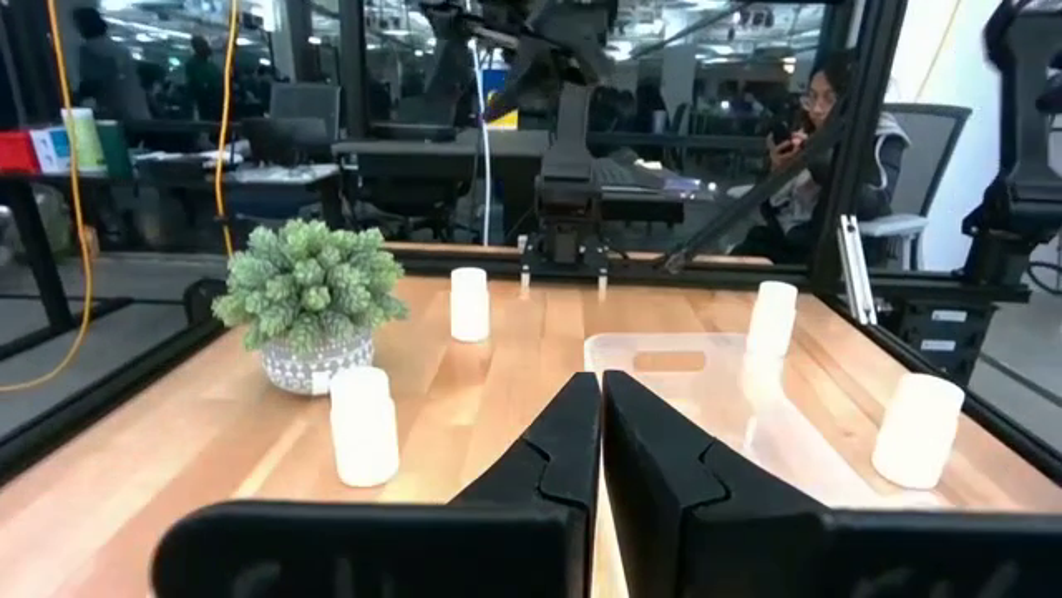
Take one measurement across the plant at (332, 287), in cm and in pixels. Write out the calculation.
True span: about 12.8 cm
Endpoints: (228, 287), (392, 287)
Span in the image = 392 - 228 = 164 px
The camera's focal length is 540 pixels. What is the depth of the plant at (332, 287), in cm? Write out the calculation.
Depth = focal length * true span / span in the image = 540 * 12.8 / 164 = 42.1 cm
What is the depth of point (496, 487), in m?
0.062
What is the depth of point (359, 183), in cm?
120.1
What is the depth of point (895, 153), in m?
1.395
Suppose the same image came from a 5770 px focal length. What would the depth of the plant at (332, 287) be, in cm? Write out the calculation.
Depth = focal length * true span / span in the image = 5770 * 12.8 / 164 = 450.3 cm
